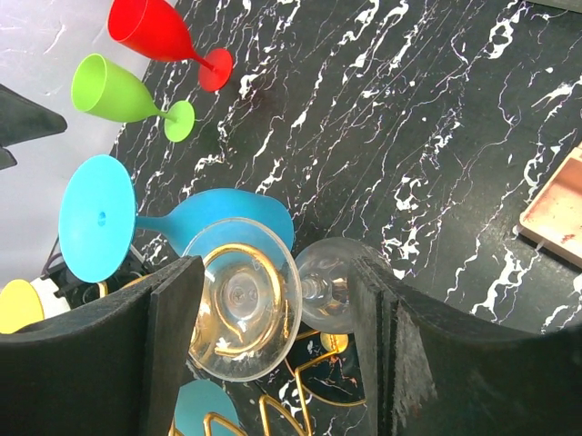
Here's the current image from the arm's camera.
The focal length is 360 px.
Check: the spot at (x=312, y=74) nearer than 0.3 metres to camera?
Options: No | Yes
No
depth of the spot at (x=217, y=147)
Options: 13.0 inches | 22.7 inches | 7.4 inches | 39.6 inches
22.7 inches
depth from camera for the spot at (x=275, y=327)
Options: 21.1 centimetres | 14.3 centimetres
14.3 centimetres
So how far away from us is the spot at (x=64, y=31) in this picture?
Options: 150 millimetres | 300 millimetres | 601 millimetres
601 millimetres
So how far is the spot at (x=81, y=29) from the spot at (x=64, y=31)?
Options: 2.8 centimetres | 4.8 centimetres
2.8 centimetres
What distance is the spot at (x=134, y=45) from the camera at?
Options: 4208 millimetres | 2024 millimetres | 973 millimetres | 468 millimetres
468 millimetres
